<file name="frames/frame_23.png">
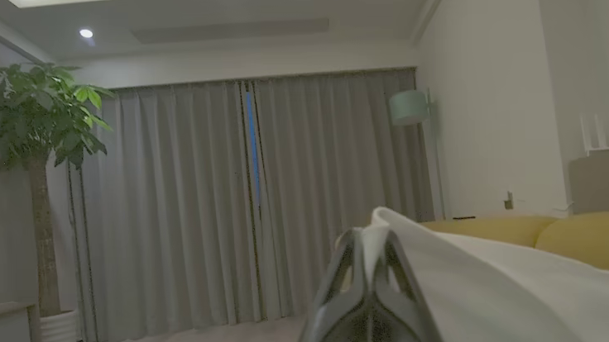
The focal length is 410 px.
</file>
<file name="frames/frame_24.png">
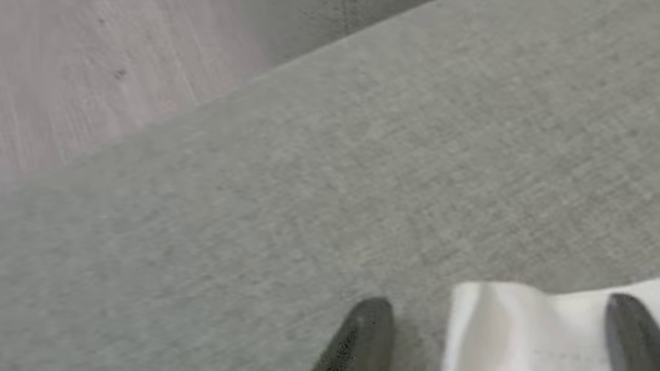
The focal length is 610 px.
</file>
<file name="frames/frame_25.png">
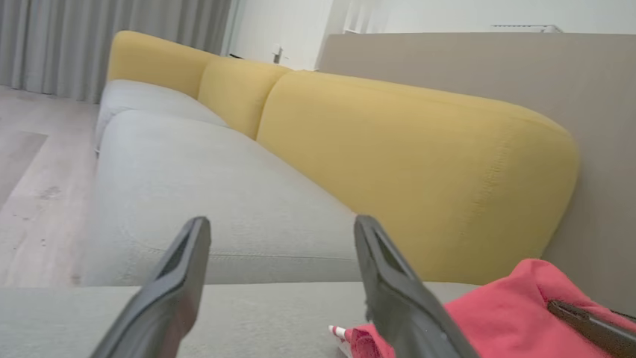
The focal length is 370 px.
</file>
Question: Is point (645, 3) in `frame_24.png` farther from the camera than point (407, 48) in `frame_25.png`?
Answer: No.

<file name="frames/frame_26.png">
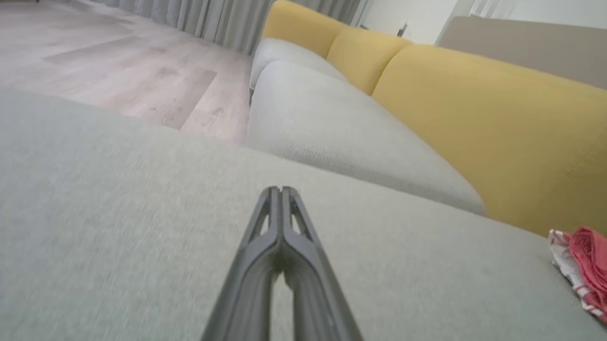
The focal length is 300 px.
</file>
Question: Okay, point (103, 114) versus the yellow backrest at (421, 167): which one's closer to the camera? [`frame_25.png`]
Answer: yellow backrest at (421, 167)

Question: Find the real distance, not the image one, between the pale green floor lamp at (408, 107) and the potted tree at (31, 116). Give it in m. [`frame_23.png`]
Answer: 2.37

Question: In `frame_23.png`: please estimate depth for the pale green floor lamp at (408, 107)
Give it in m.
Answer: 2.94

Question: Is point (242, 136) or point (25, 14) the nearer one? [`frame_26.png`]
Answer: point (242, 136)

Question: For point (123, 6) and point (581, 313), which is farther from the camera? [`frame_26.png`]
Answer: point (123, 6)

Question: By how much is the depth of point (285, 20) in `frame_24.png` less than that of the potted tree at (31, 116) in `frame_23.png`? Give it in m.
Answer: 2.29

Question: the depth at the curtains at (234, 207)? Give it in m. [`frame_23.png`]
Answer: 3.43

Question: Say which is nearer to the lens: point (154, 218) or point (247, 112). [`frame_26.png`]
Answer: point (154, 218)

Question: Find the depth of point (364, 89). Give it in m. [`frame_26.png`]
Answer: 1.73

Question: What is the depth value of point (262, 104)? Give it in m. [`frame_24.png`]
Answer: 0.18

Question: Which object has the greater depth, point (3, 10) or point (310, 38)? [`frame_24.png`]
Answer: point (3, 10)

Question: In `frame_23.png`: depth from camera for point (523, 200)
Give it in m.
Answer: 1.86

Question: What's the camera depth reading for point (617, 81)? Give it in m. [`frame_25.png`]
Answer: 0.83

